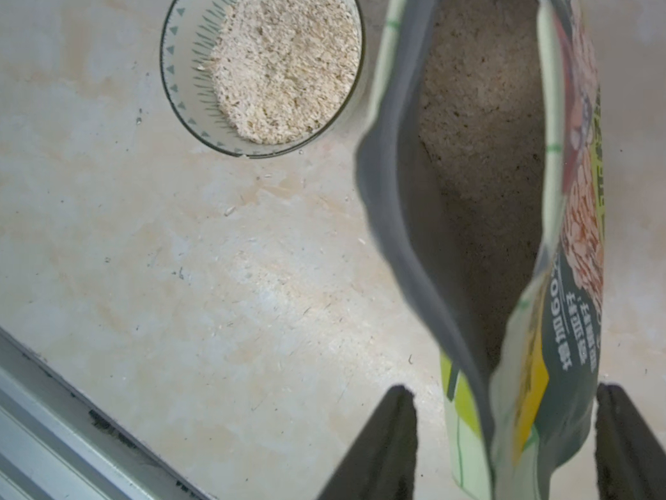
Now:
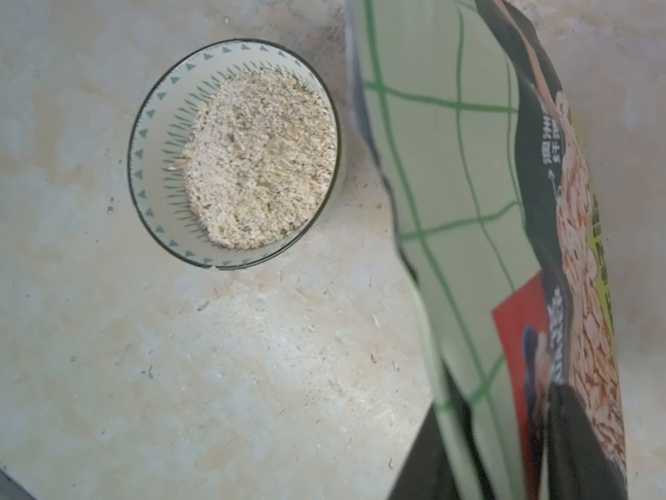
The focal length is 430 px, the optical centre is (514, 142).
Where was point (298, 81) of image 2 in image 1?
out of view
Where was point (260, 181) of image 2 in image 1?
[287, 75]
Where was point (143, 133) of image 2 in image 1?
[174, 30]
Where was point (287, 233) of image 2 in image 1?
[312, 130]
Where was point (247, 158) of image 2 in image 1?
[275, 50]
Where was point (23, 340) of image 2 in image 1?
[58, 242]
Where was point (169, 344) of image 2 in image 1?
[198, 247]
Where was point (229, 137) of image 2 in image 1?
[258, 30]
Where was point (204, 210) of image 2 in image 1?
[233, 107]
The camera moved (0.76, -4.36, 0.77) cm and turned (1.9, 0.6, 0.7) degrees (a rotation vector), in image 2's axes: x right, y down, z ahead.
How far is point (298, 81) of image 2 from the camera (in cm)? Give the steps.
Match in image 1: out of view, so can't triangulate
Depth ≈ 25.2 cm
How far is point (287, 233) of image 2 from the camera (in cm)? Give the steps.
Match in image 1: (312, 130)
Lens distortion: small, but non-square pixels can throw off triangulation
Depth ≈ 24.1 cm
